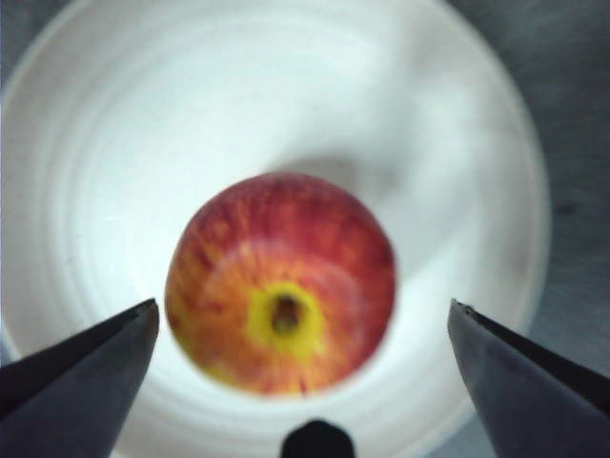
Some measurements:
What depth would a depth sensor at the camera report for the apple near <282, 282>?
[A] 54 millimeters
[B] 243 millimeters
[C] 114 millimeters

C

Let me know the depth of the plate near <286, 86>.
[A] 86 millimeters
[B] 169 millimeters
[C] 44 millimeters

B

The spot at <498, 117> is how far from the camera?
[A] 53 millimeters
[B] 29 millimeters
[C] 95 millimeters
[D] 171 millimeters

D

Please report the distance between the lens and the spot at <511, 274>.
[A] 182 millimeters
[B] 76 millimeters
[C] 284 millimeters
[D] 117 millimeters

A

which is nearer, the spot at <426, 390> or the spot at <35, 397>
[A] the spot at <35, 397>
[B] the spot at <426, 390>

A

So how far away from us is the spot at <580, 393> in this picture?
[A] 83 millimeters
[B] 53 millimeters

A

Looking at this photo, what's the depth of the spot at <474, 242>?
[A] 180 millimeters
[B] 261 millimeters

A

